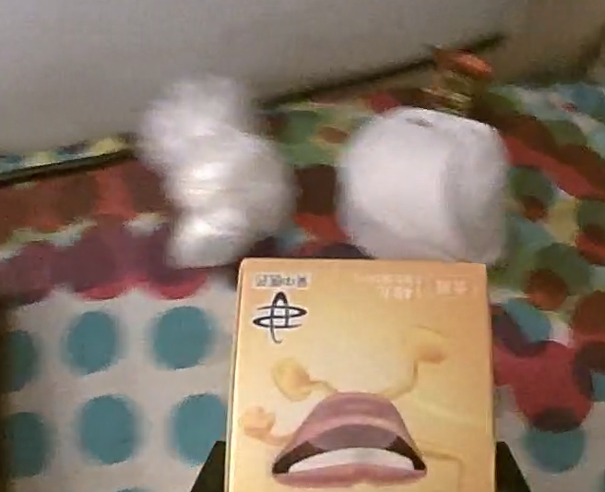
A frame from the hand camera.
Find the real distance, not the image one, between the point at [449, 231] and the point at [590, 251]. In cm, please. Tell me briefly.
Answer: Measured point to point, the point at [449, 231] and the point at [590, 251] are 8.0 centimetres apart.
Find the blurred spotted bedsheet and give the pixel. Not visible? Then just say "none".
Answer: [111, 404]
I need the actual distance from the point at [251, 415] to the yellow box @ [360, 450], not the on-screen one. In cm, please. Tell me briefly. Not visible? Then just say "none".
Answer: Taking depth into account, the point at [251, 415] and the yellow box @ [360, 450] are 2.1 centimetres apart.
